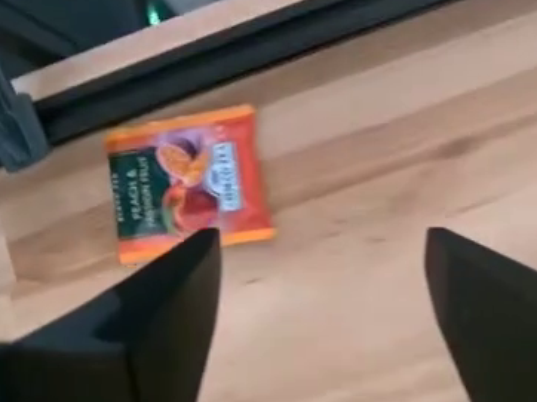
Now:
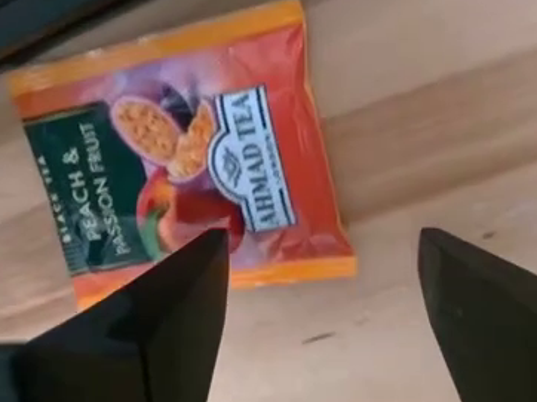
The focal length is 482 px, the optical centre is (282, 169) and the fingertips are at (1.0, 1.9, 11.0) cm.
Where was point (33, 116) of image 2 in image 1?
[115, 152]
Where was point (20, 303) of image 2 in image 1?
[82, 261]
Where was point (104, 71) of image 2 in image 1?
[156, 132]
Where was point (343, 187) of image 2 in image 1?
[270, 193]
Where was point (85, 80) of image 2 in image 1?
[145, 135]
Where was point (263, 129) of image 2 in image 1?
[231, 161]
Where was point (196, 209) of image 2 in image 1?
[195, 201]
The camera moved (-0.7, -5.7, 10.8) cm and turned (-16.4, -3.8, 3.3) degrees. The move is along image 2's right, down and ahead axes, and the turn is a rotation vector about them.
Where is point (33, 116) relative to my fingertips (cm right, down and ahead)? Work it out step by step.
Same point in image 1: (115, 152)
Lens distortion: small
With the camera's turn undone = (115, 152) rotated by (16.4, 3.8, -3.3) degrees = (138, 20)
Disparity in x = 138 − 33 = 105 px
Pixels from centre = 138 − 282 = -144 px
Depth = (focal length × move right − pixels from centre × move ahead) / disparity = (482 × (-0.7) − (-144) × 10.8) / 105 = (-337.4 − (-1555.2)) / 105 = 1217.8 / 105 = 11.6 cm
Right of the camera = (x − centre x) × depth / focal length = (33 − 282) × 11.6 / 482 = -6.0 cm
Down from the camera = (y − centre y) × depth / focal length = (116 − 169) × 11.6 / 482 = -1.3 cm
Offset = (right, down, depth) − fingertips = (-6.0, -1.3, 11.6) − (1.0, 1.9, 11.0) = (-7.0, -3.2, 0.6) cm
Between the fingers? no
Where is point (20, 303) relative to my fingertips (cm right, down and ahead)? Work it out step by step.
Same point in image 1: (82, 261)
Lens distortion: small
With the camera's turn undone = (82, 261) rotated by (16.4, 3.8, -3.3) degrees = (123, 131)
Disparity in y = 131 − 303 = -172 px
Pixels from centre = 131 − 169 = -38 px
Depth = (focal length × move down − pixels from centre × move ahead) / disparity = (482 × (-5.7) − (-38) × 10.8) / (-172) = (-2747.4 − (-410.4)) / (-172) = -2337 / (-172) = 13.6 cm
Right of the camera = (x − centre x) × depth / focal length = (20 − 282) × 13.6 / 482 = -7.4 cm
Down from the camera = (y − centre y) × depth / focal length = (303 − 169) × 13.6 / 482 = 3.8 cm
Offset = (right, down, depth) − fingertips = (-7.4, 3.8, 13.6) − (1.0, 1.9, 11.0) = (-8.4, 1.9, 2.6) cm
Between the fingers? no
